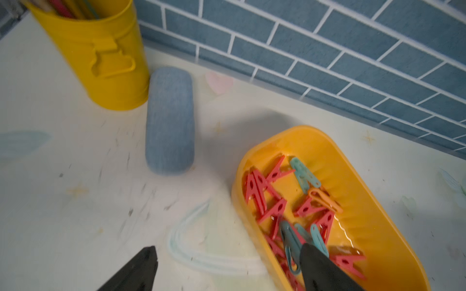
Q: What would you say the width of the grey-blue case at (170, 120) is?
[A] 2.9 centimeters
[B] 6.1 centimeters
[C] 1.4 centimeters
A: [B] 6.1 centimeters
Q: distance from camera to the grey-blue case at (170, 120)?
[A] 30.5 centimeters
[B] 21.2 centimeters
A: [B] 21.2 centimeters
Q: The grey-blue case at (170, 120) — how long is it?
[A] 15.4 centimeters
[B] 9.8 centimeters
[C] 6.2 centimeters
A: [A] 15.4 centimeters
